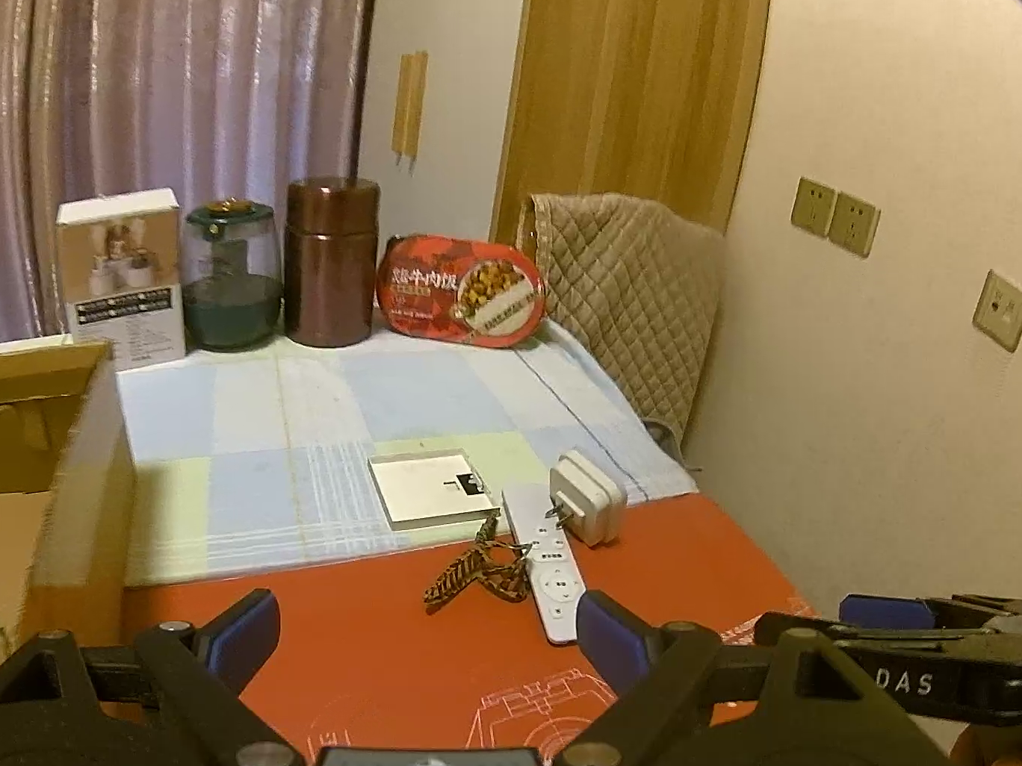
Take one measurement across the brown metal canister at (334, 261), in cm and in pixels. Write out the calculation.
True size ≈ 10.7 cm
Edges: (284, 260), (376, 263)
Size in the image = √((376 - 284)² + (263 - 260)²) = 92 px
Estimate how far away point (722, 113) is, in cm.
73.2
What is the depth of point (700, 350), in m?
0.91
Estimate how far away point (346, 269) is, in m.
0.61
